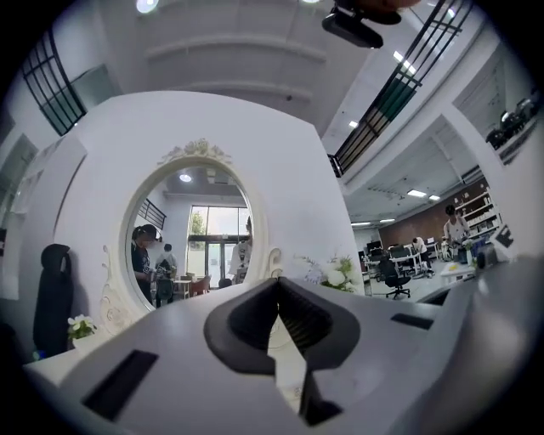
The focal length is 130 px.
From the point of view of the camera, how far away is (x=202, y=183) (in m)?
0.45

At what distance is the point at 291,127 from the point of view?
736mm

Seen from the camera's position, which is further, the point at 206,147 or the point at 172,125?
the point at 172,125

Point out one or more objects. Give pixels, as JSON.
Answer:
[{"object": "oval mirror", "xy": [191, 234]}]

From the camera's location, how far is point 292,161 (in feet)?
1.98

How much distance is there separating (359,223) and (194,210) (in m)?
6.05

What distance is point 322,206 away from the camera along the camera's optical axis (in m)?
0.55

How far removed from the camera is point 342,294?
7.3 centimetres

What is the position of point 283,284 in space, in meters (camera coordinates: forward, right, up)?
(0.098, 0.007, -0.056)

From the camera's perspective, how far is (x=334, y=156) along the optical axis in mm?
3182

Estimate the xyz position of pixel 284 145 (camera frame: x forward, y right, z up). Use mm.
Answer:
(634, 50, 377)

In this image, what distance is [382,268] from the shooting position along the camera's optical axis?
3.04 metres

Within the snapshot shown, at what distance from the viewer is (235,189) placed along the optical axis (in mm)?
465

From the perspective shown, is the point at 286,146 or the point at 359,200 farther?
the point at 359,200

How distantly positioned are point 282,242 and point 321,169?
459 mm

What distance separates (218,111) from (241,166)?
1.673ft

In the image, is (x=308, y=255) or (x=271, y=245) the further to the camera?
(x=308, y=255)

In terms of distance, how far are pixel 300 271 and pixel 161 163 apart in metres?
0.64
